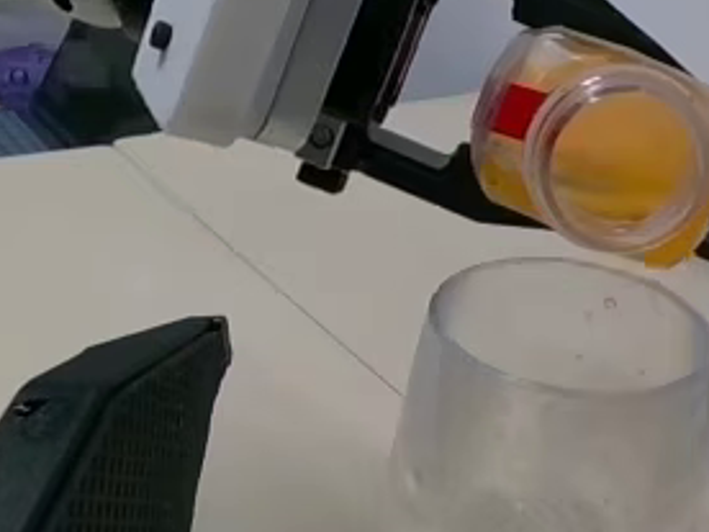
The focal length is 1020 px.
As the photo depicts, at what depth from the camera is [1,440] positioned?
76 millimetres

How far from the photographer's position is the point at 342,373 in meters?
0.515

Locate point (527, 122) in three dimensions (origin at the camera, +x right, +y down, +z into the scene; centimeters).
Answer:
(3.8, -3.1, 21.6)

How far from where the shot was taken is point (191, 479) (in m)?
0.095

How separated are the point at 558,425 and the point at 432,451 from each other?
0.030m

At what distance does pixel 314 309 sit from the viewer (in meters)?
0.574

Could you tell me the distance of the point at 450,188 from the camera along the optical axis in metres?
0.252

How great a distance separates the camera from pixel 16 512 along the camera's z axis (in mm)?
67

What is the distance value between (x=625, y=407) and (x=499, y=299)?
0.040 m

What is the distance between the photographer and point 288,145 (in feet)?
0.726

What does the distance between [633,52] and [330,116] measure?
0.069 meters

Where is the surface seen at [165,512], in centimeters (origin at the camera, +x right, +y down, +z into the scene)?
(-1.5, 2.1, 8.6)

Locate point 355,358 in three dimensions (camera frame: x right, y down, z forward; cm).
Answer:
(0.2, 4.8, 52.8)

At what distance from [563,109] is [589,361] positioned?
2.19 inches

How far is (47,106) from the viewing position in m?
1.162

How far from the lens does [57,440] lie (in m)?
0.074
